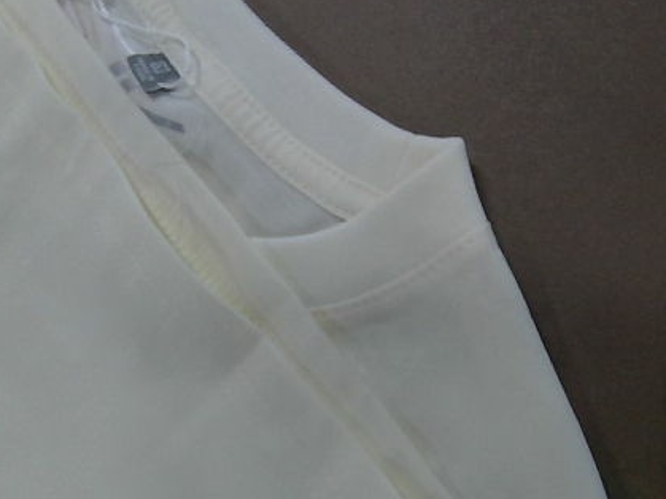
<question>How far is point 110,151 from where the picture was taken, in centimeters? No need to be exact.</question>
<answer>22</answer>
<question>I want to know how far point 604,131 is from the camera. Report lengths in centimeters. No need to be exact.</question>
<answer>17</answer>
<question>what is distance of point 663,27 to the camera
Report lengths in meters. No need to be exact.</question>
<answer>0.17</answer>
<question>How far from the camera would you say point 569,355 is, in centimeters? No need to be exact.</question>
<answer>17</answer>
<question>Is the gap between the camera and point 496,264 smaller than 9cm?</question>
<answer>no</answer>
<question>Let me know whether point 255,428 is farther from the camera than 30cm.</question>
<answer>no</answer>
